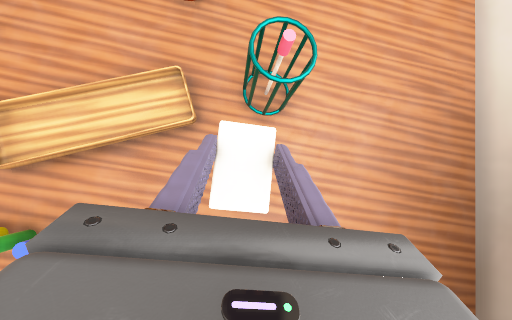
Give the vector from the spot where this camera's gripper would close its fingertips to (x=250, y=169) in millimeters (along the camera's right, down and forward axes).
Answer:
(5, 19, -1)

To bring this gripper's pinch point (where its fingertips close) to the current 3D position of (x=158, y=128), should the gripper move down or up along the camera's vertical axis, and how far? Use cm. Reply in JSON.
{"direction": "up", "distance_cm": 3.7}

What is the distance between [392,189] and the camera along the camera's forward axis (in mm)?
366

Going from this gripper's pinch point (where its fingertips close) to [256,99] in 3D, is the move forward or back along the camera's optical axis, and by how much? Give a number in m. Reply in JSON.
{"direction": "forward", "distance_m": 0.144}

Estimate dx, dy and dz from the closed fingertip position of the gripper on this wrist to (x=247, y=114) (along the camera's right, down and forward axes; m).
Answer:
(-0.004, -0.068, 0.139)

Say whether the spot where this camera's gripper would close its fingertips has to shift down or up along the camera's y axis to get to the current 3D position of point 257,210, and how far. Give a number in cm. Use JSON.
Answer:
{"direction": "down", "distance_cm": 6.0}

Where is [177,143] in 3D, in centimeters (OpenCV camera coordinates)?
(-12.6, -2.7, 32.8)

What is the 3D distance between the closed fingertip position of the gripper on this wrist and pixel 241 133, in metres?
0.02

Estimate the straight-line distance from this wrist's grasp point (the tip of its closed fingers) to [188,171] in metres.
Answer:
0.09

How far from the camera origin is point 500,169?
17.01 inches

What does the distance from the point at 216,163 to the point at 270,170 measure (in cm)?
5.5

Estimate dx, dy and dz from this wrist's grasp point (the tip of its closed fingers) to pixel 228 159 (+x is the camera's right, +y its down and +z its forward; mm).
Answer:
(-17, 9, -3)

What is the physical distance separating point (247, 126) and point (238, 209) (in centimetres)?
8.4

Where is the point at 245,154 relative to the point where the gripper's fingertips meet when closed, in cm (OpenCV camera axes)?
(0.0, 0.4, 0.0)

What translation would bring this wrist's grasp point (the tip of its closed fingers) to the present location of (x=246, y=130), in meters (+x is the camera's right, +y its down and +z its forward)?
(0.001, -0.021, 0.002)

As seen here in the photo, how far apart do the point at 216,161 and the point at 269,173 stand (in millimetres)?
55

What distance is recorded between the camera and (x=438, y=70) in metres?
0.40

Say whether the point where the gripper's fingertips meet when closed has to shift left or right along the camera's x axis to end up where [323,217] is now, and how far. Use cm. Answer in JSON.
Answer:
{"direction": "right", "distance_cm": 4.5}

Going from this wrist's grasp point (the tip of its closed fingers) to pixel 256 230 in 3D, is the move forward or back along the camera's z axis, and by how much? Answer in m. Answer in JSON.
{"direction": "back", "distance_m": 0.134}

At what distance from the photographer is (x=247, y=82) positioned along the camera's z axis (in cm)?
34.7
